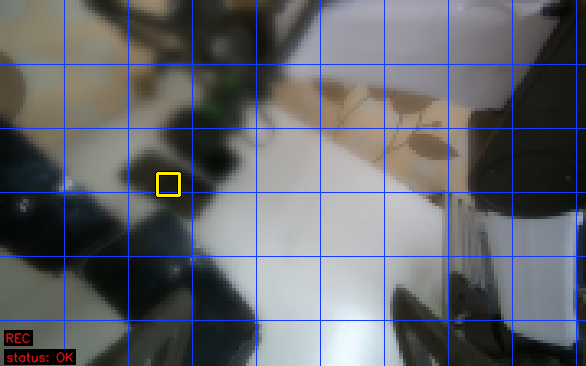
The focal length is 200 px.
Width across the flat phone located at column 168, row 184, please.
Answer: approximately 2.7in
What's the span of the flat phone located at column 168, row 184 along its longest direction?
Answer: approximately 5.8in
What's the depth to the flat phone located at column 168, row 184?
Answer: approximately 13.7in
